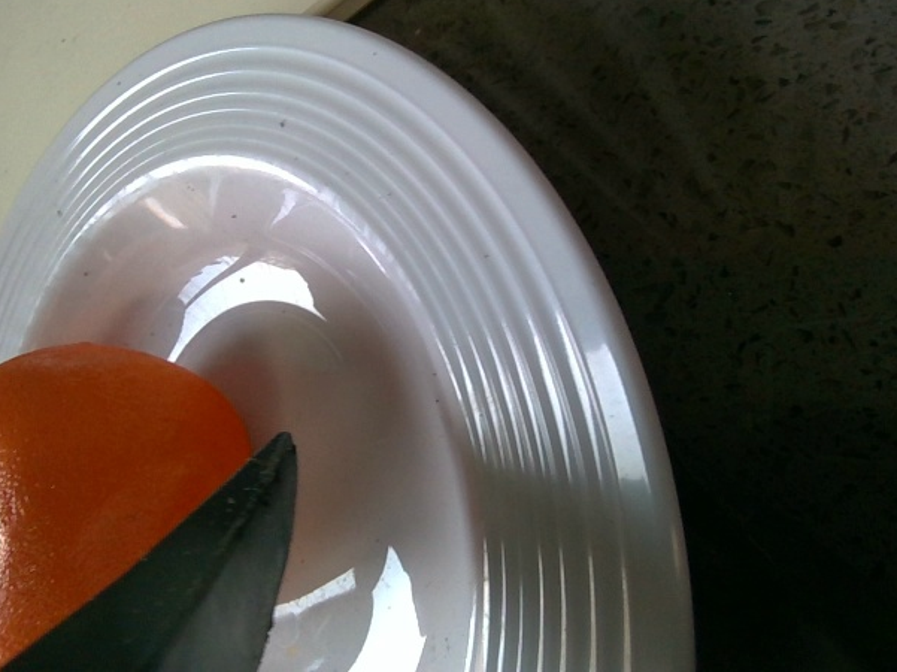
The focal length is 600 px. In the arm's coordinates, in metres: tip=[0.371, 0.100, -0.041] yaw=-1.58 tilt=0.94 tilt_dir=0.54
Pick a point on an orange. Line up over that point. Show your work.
Orange: pixel (87, 447)
Where the gripper would land: (473, 454)
Gap right in the image: about -0.065 m
Gap up in the image: about 0.000 m
Image right, in the arm's axes = (cos(yaw), sin(yaw)) = (cos(-1.58), sin(-1.58)) = (-0.009, -1.000)
Image up, in the arm's axes = (-sin(yaw), cos(yaw)) = (1.000, -0.009)
Move = gap right * image right + gap up * image up = -0.065 * (-0.009, -1.000) + 0.000 * (1.000, -0.009) = (0.001, 0.065) m
Target = tip + move = (0.371, 0.100) + (0.001, 0.065) = (0.372, 0.165) m
Distance to move = sqrt(0.001^2 + 0.065^2) = 0.065 m
Lined up to begin with (within 0.02 m)? 0.065 >= 0.02, so no
